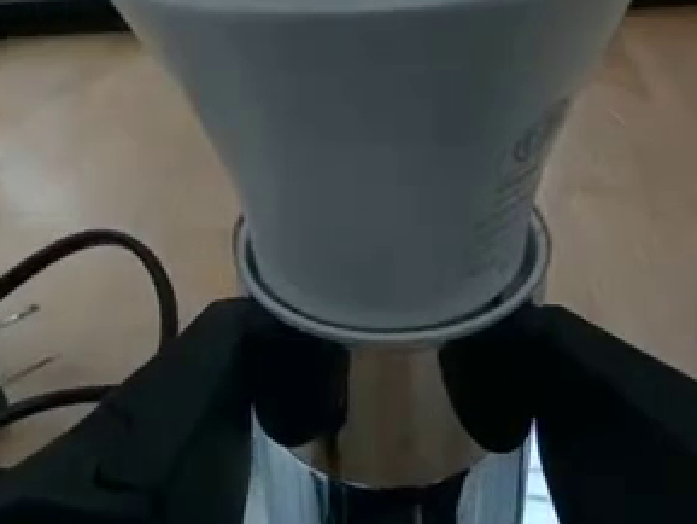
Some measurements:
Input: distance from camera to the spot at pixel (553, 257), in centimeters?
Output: roughly 22.3 centimeters
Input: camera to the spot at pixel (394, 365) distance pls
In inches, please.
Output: roughly 3.4 inches
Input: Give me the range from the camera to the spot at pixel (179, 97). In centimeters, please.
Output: roughly 33.2 centimeters
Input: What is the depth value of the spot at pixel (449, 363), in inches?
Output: roughly 3.4 inches
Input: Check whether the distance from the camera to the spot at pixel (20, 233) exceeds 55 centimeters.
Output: no
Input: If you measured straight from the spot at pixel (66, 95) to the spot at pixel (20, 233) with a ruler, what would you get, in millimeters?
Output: roughly 114 millimeters
